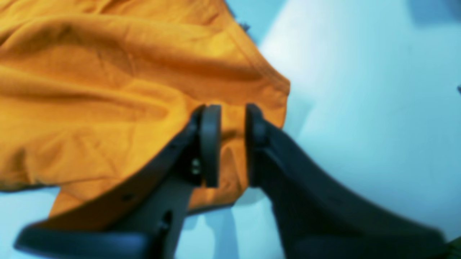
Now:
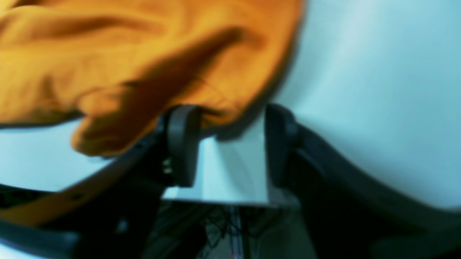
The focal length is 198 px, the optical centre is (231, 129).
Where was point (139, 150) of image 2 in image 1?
on the gripper
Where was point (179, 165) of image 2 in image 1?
on the gripper
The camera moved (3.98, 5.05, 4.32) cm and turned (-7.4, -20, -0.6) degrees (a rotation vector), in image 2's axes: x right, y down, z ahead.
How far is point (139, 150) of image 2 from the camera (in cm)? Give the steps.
Same point in image 1: it moves with the camera, so can't triangulate
Depth ≈ 7.8 cm
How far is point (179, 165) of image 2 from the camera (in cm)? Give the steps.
Same point in image 1: it moves with the camera, so can't triangulate
Depth ≈ 8.8 cm
